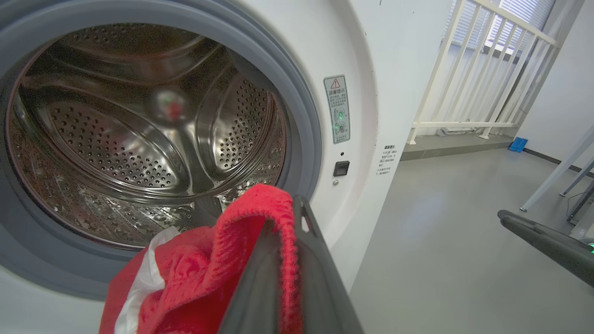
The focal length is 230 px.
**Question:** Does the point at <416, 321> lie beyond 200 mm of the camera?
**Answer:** yes

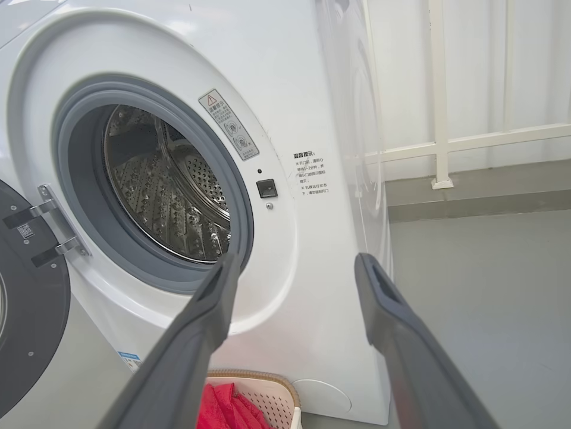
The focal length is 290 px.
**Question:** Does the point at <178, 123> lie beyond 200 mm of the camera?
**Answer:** yes

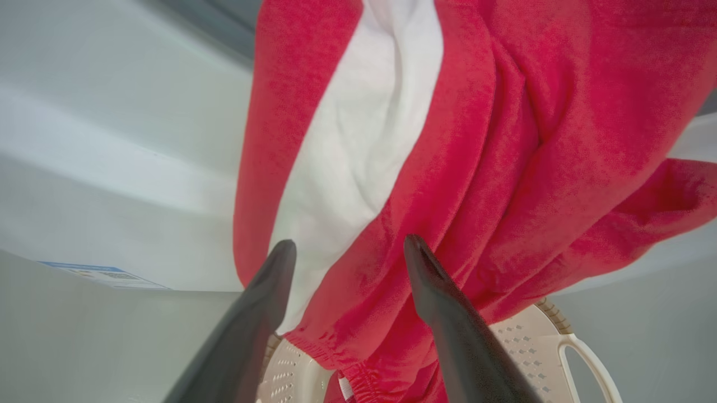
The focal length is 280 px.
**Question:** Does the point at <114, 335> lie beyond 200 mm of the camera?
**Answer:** yes

